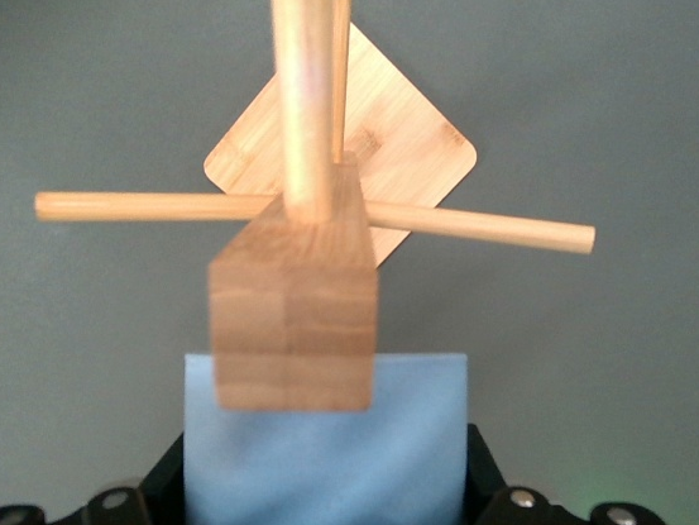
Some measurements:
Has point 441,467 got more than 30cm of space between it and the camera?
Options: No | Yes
No

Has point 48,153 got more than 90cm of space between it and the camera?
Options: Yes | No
No

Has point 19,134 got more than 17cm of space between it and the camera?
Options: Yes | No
Yes

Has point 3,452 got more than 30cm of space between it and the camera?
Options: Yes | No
Yes

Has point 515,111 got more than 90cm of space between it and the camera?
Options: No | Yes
No

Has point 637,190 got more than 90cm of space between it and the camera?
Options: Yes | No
No

